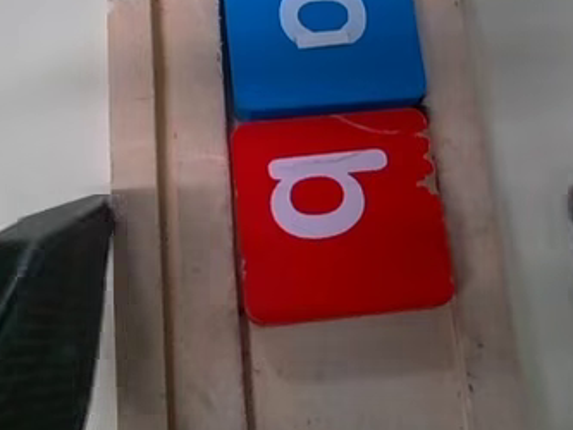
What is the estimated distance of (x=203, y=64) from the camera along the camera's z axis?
0.110 meters

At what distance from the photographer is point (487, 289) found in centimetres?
10.7

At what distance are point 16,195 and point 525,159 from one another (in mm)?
85

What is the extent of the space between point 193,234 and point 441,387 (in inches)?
1.73

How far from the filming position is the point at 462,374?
4.12 inches

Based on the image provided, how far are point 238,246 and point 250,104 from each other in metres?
0.022

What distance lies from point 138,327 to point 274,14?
0.053m

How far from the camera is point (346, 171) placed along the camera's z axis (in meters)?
0.102

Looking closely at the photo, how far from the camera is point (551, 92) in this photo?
11.9 cm

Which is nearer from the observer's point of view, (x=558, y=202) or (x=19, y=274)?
(x=19, y=274)

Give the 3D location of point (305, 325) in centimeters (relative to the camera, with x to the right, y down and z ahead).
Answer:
(0.3, 1.7, 10.5)

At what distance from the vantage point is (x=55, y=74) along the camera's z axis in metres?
0.115

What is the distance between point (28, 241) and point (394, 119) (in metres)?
0.057

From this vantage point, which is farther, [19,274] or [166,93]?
[166,93]

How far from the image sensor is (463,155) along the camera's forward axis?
0.362ft

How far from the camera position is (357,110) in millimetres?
106

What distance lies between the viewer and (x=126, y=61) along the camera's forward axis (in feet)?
0.364

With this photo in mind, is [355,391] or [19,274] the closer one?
[19,274]

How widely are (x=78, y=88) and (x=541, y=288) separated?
0.084 meters

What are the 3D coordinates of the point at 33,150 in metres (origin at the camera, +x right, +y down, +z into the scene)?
(-0.042, -0.011, 0.112)

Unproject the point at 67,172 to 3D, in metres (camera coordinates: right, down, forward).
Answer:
(-0.036, -0.007, 0.111)
